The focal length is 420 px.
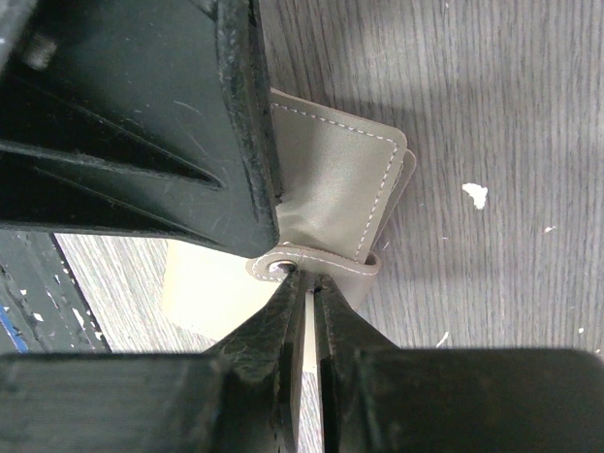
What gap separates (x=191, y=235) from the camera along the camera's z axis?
0.115 m

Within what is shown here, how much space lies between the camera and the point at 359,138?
124 mm

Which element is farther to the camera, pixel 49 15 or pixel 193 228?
pixel 193 228

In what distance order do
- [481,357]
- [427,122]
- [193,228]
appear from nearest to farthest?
[481,357] → [193,228] → [427,122]

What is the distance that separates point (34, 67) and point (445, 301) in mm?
147

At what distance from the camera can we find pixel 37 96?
7.5 cm

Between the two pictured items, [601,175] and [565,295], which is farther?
[565,295]

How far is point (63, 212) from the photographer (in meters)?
0.092

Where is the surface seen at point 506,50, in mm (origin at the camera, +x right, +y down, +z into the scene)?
(60, -51, 121)

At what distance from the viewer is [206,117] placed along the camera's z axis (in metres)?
0.083

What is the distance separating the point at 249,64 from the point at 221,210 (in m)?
0.043

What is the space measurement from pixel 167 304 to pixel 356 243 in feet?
0.284

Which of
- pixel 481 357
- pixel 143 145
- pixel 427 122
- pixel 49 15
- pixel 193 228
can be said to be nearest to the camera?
pixel 481 357

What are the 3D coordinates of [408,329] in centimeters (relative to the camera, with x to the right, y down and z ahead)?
(4.5, 4.3, 17.3)

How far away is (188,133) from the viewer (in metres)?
0.086

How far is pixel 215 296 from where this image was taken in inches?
6.58

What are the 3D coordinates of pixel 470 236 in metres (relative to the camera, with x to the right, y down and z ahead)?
(0.061, 0.003, 0.148)

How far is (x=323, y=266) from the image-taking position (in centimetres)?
14.2

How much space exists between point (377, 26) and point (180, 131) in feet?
0.249

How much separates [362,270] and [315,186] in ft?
0.110

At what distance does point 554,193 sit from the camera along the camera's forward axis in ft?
0.438
